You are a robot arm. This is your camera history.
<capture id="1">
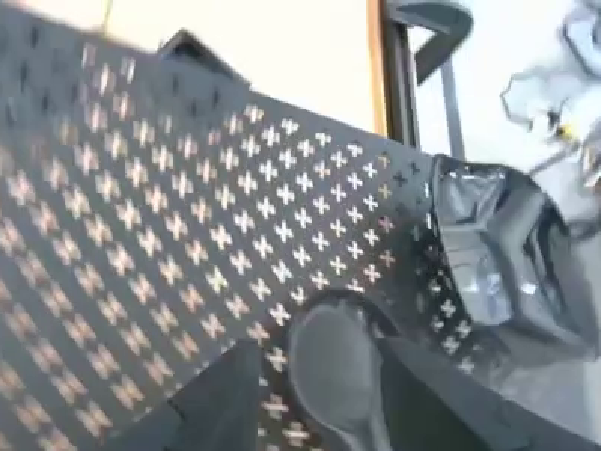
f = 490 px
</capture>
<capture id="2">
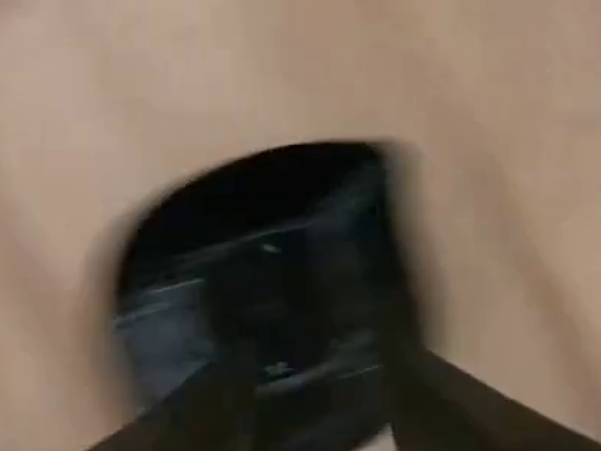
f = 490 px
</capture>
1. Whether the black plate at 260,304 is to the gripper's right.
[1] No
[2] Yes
[1]
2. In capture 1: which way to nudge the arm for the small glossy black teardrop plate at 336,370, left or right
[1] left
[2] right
[2]
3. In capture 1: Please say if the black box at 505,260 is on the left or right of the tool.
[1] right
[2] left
[1]
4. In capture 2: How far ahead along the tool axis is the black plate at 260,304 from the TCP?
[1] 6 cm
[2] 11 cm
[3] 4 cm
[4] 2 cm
[4]
